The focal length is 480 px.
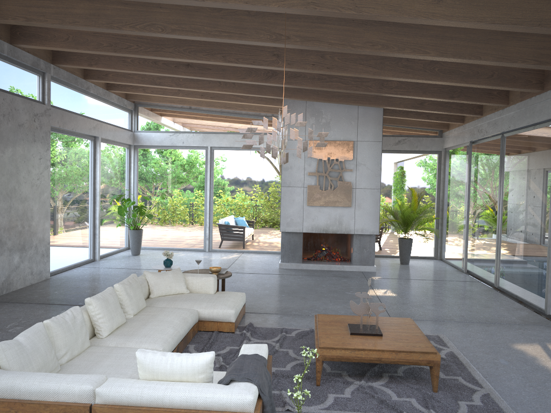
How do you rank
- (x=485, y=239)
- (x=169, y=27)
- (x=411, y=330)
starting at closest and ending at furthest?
(x=411, y=330) → (x=169, y=27) → (x=485, y=239)

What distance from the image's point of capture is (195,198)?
1223 cm

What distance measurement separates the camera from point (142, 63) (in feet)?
26.9

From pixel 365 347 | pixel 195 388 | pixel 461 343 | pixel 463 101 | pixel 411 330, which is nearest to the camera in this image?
pixel 195 388

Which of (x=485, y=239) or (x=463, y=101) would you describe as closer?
(x=463, y=101)

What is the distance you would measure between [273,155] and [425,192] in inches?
328

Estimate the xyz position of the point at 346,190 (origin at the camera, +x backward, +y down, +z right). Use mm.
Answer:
(-9784, -336, 1462)

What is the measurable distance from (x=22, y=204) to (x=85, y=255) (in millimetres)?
2681

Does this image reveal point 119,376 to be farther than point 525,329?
No

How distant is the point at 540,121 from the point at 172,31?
5243 mm

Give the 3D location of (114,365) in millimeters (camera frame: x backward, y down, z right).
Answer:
(-3670, 1223, -1239)

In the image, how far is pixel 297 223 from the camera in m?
9.93

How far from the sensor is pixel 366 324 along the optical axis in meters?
4.72

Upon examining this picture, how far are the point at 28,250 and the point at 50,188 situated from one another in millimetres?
1204

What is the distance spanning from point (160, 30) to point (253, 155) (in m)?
6.39

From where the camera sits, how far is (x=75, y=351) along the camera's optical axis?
380cm

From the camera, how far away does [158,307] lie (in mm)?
5389

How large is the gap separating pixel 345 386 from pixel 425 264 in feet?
24.6

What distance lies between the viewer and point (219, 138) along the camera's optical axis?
39.6 feet

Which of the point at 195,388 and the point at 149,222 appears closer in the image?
the point at 195,388

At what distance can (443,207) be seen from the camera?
38.3 feet

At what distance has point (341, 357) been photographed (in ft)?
13.3

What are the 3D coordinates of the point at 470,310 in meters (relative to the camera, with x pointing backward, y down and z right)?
(-6.89, 1.50, 2.81)
